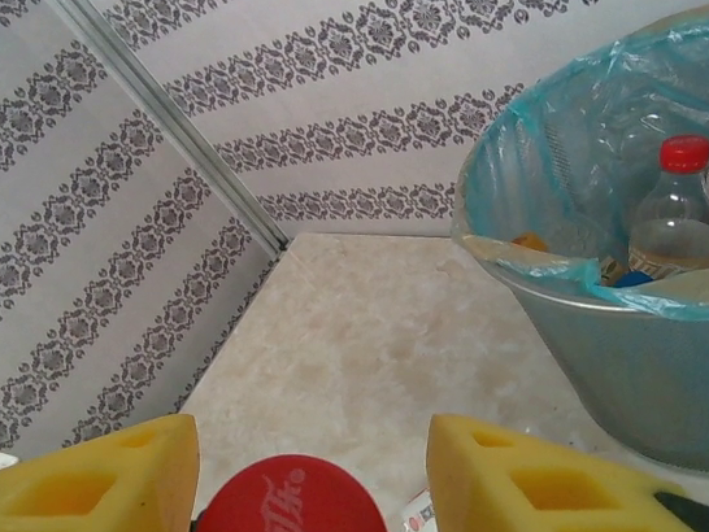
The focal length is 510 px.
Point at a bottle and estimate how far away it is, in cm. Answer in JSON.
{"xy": [675, 236], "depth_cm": 40.0}
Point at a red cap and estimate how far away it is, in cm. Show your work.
Pixel: (687, 152)
Endpoints: (685, 135), (685, 173)
Span in the image = 173 − 135 = 38 px
Real span ≈ 2.8 cm
Distance = focal length × real span / span in the image = 510 × 2.8 / 38 = 37.6 cm
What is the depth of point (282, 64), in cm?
68.1
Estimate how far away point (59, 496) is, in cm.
7.1
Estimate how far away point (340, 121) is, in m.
0.715
